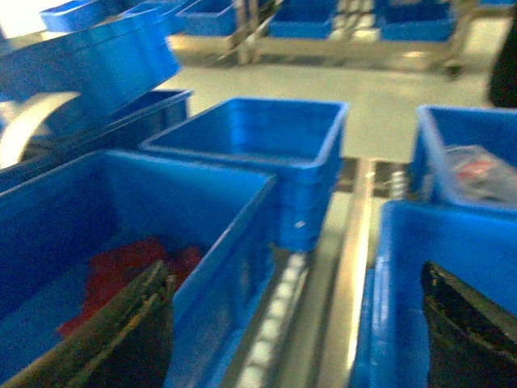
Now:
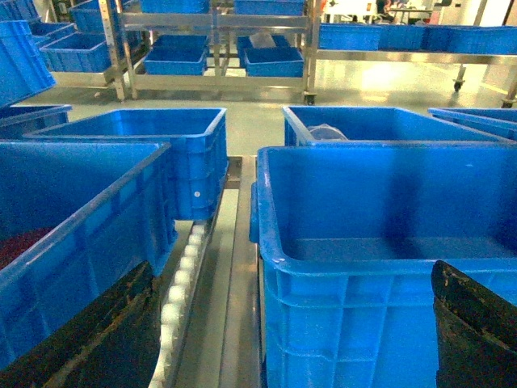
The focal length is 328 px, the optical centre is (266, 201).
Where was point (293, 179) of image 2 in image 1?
[420, 243]
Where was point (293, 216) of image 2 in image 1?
[411, 282]
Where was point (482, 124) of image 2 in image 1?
out of view
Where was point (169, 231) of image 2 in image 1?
[264, 268]
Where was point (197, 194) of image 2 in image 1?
[300, 224]
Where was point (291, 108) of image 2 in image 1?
[429, 109]
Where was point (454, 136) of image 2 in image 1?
out of view
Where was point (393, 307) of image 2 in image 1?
out of view
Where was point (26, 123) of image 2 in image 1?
[150, 114]
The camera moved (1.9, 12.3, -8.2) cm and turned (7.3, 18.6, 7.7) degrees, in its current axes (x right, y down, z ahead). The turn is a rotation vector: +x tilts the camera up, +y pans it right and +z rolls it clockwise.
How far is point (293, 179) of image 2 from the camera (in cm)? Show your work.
Same point in image 1: (420, 243)
Lens distortion: small
Without the rotation = (420, 243) rotated by (-7.3, -18.6, -7.7) degrees = (312, 268)
Parallax in y = 268 - 179 = 89 px
Pixels from centre = 268 - 201 = 67 px
Depth = (focal length * move down - pixels from centre * move ahead) / parallax = (328 * 12.3 - 67 * (-8.2)) / 89 = (4034.4 - (-549.4)) / 89 = 4583.8 / 89 = 51.5 cm
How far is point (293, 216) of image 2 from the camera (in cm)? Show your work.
Same point in image 1: (411, 282)
Lens distortion: small
Without the rotation = (411, 282) rotated by (-7.3, -18.6, -7.7) degrees = (311, 306)
Parallax in y = 306 - 216 = 90 px
Pixels from centre = 306 - 201 = 105 px
Depth = (focal length * move down - pixels from centre * move ahead) / parallax = (328 * 12.3 - 105 * (-8.2)) / 90 = (4034.4 - (-861)) / 90 = 4895.4 / 90 = 54.4 cm
